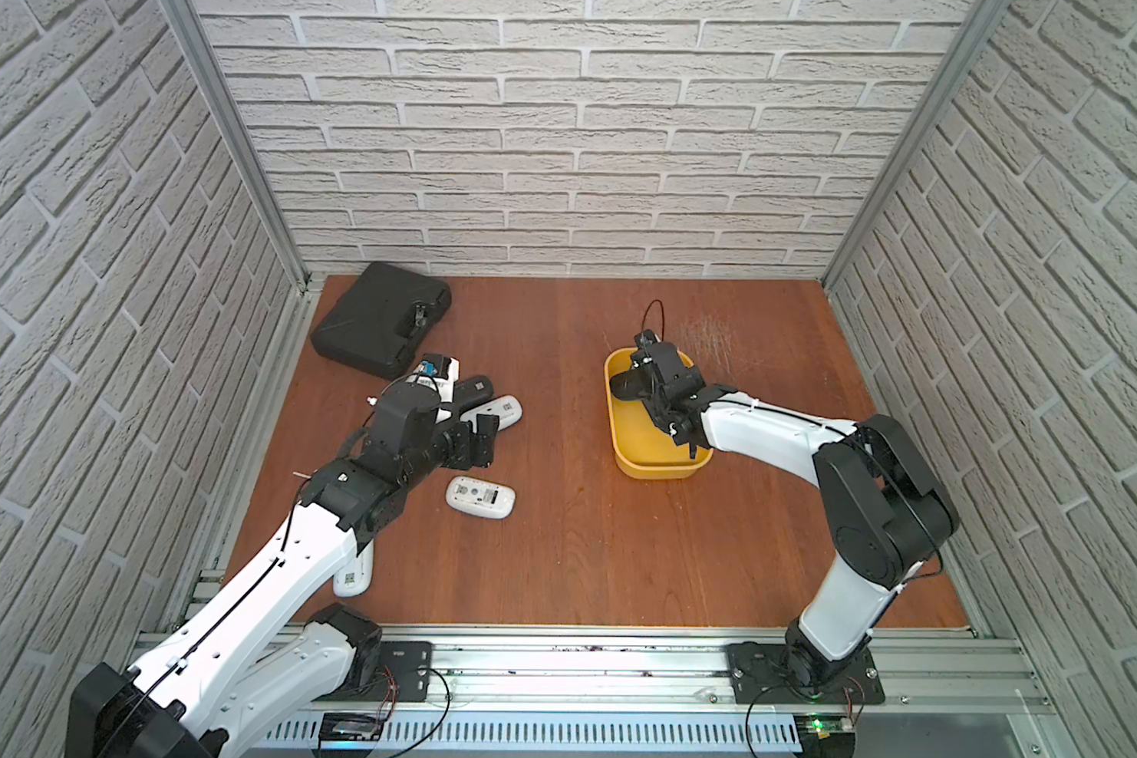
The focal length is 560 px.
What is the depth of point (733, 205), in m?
1.123
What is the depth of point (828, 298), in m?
1.264
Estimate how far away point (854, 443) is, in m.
0.532
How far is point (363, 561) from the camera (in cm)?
82.7
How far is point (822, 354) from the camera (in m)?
1.109
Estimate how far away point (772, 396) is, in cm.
104.2
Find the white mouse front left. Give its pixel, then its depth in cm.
(354, 578), 81.3 cm
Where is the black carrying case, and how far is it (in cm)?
(375, 326), 107.0 cm
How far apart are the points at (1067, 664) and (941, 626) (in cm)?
13.2
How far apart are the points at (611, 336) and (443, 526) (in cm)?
49.7
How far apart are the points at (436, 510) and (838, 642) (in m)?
0.577
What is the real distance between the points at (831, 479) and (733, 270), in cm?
83.4
